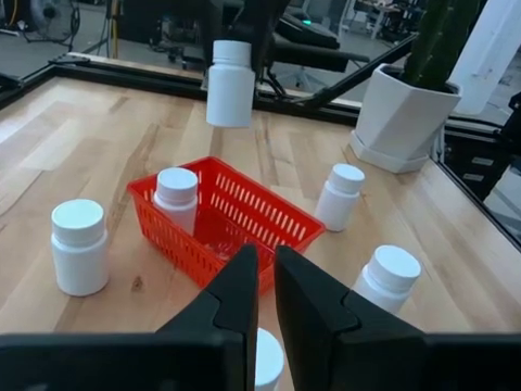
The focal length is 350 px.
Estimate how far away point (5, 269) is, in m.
0.288
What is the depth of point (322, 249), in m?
0.380
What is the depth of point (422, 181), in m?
0.560
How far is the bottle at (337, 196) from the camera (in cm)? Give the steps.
Physical size ≈ 3.6 cm
Endpoints: (323, 190), (353, 203)
Apparent size = √((353 - 323)² + (203 - 190)²) = 33 px
Depth = focal length × physical size / apparent size = 350 × 3.6 / 33 = 38.2 cm
